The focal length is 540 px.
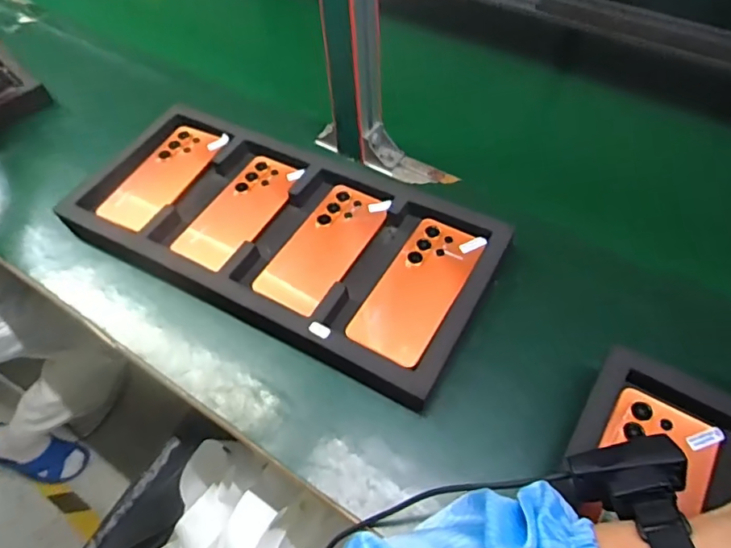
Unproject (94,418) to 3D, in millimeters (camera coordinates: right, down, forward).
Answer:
(-638, 341, 1266)

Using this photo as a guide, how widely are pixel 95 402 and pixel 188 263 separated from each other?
0.775m

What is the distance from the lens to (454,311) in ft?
1.734

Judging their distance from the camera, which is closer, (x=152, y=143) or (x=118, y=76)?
(x=152, y=143)

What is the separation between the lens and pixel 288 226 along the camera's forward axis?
0.620 meters

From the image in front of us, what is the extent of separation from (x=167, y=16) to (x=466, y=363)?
2.532 metres

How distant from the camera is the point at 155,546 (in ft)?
2.116

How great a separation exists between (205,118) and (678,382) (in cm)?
62.1

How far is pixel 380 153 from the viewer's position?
2.249ft

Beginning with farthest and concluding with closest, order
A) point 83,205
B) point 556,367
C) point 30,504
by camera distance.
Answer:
point 30,504, point 83,205, point 556,367

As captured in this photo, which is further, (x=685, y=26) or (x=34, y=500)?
(x=34, y=500)

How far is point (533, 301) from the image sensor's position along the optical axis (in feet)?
1.881

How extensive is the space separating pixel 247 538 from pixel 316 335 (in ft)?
0.776

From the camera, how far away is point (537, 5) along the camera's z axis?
0.928 meters

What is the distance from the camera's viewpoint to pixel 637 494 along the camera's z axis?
1.065 ft

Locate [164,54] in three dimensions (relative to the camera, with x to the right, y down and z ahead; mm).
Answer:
(-978, -1067, 2608)

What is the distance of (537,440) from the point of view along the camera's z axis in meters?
0.485

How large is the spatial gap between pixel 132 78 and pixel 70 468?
0.888 m

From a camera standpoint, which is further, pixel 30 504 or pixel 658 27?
pixel 30 504

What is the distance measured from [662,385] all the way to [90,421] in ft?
4.079

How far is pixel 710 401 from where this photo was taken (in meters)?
0.426

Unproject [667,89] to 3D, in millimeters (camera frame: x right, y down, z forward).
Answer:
(595, -364, 1055)

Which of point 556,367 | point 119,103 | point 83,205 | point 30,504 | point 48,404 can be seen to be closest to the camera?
point 556,367
